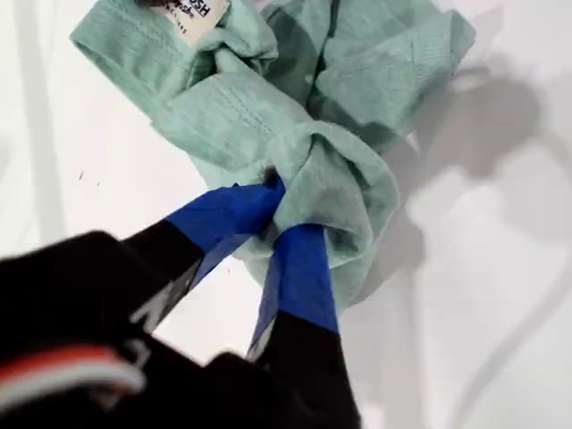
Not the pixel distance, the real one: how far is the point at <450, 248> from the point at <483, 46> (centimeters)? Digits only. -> 10.9
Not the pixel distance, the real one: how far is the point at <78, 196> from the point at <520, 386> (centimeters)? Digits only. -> 32.4
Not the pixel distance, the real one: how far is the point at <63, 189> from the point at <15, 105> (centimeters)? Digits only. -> 9.2
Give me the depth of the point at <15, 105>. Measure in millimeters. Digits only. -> 375
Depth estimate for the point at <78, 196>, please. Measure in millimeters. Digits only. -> 346
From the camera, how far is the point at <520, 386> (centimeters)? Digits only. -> 22.9
